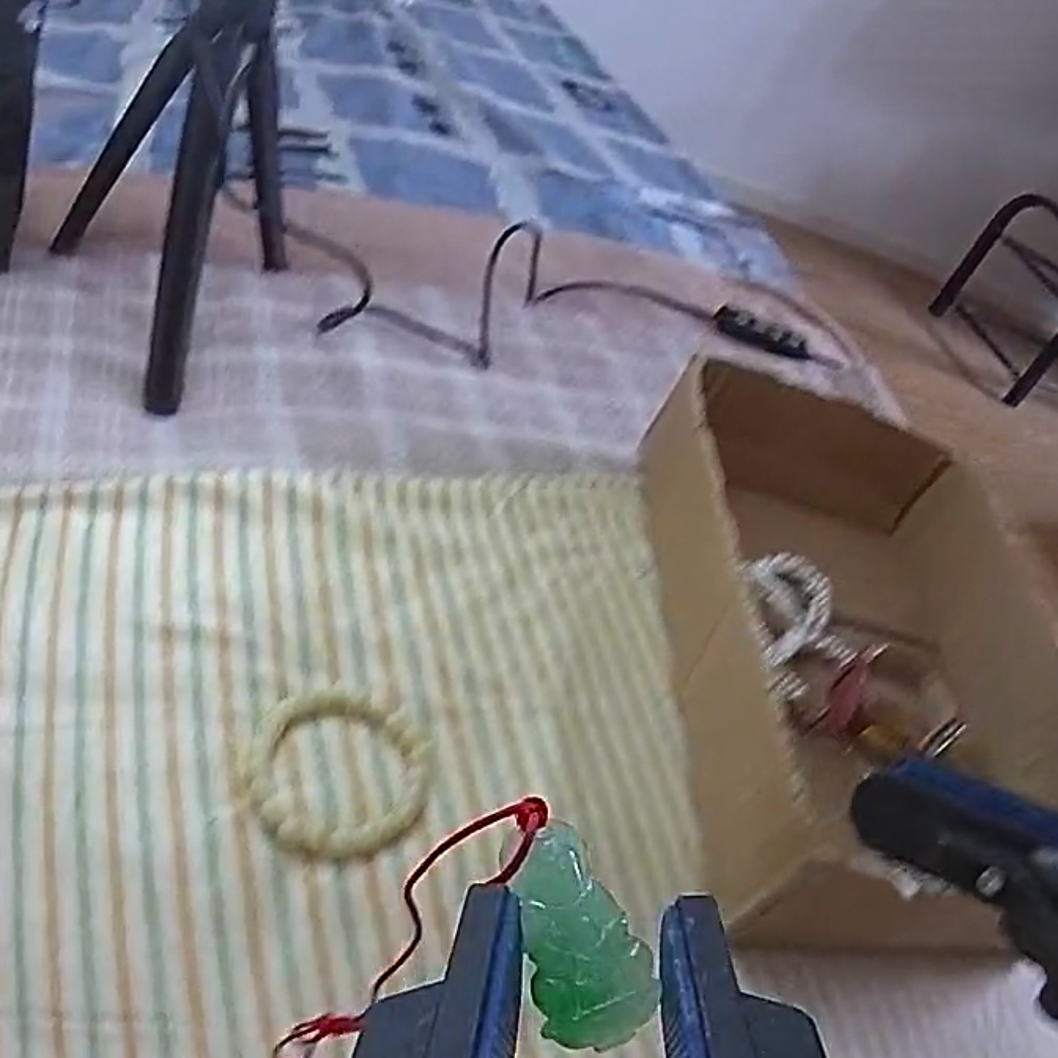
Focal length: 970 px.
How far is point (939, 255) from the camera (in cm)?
208.0
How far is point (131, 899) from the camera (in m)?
0.24
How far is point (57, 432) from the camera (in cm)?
32.4
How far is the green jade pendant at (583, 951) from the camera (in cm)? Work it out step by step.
Actual size ≈ 2.9 cm
Edges: (541, 832), (616, 1046)
Size in the image = sqrt((616 - 541)^2 + (1046 - 832)^2) = 227 px
Distance = focal length * actual size / size in the image = 970 * 2.9 / 227 = 12.4 cm
